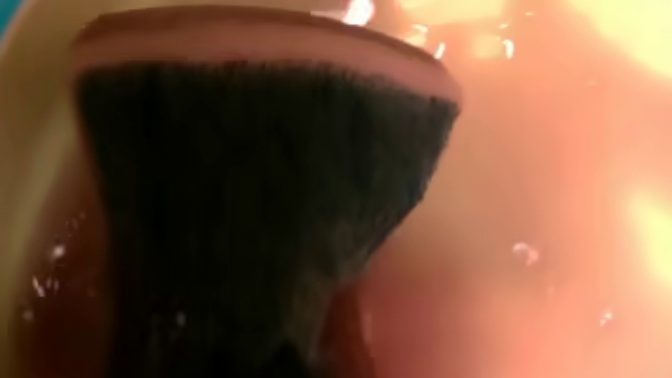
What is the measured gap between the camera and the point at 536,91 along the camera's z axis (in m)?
0.11

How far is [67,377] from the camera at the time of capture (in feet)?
0.33

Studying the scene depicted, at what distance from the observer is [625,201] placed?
0.12 m

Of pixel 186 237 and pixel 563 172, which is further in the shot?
pixel 563 172

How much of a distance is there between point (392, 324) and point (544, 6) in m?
0.06

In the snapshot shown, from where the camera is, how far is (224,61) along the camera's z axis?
0.07 metres

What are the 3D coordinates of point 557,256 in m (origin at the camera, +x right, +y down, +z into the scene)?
(0.039, 0.012, 0.118)

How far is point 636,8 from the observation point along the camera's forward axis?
0.12 m

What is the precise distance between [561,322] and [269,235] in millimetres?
67

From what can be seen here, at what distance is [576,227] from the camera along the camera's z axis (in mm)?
118

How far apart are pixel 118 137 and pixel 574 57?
81mm

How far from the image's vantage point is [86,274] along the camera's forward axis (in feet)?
0.33

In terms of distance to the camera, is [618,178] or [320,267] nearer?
[320,267]

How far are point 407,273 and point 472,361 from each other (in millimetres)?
21

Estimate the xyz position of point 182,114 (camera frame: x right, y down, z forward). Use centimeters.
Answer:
(-1.9, -0.9, 7.5)

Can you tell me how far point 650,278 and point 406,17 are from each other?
0.217 feet

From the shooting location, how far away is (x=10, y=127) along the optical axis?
3.52 inches

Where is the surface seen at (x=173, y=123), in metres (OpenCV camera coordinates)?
(-0.021, -0.008, 0.075)

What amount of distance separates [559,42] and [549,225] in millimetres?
33

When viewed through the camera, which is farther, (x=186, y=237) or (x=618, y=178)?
(x=618, y=178)

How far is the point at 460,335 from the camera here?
11.7 centimetres
